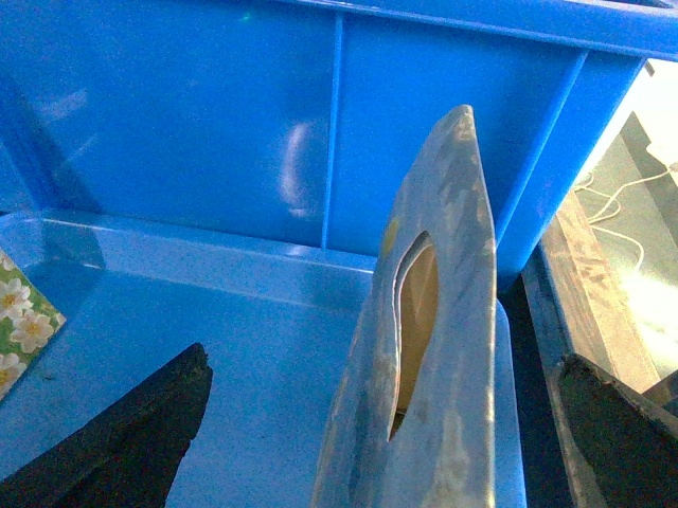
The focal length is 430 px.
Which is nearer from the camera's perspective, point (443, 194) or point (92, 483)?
point (92, 483)

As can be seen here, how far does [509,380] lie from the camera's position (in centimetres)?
21.8

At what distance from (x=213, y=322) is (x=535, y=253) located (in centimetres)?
21.6

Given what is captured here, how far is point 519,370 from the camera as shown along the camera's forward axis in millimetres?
255

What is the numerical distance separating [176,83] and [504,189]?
0.173 m

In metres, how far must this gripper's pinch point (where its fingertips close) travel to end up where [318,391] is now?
0.136

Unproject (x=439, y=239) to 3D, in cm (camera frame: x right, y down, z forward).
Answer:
(1.8, -0.5, 8.4)

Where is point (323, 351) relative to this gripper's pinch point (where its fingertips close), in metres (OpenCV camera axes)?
(-0.022, 0.029, 0.143)

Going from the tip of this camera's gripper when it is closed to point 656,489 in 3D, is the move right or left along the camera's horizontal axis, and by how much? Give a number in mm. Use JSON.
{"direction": "right", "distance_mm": 46}

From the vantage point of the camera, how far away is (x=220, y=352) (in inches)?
9.44

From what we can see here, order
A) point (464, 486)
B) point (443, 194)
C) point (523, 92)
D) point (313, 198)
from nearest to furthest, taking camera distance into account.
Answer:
point (464, 486) → point (443, 194) → point (523, 92) → point (313, 198)

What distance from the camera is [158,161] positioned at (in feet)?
0.784

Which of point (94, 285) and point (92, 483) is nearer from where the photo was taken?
point (92, 483)

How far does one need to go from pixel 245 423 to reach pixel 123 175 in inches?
6.32

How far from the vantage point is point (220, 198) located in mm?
251

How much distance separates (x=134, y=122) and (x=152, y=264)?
9.2 centimetres

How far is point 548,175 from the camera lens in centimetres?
21.6

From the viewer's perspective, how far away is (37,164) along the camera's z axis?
0.254 meters

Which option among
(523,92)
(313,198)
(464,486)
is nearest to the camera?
(464,486)

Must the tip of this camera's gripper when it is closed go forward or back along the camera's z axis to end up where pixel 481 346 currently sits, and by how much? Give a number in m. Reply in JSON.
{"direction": "back", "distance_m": 0.044}

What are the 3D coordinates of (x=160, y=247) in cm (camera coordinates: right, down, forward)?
(-11.8, -1.0, 26.8)

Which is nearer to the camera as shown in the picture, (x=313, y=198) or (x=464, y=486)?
(x=464, y=486)

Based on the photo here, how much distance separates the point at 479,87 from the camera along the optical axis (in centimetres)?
18.5

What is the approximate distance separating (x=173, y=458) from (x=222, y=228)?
0.196 m

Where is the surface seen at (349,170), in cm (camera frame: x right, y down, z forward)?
(0.1, -4.9, 22.5)

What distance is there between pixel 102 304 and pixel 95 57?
0.460 feet

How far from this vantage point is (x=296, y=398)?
22.3 cm
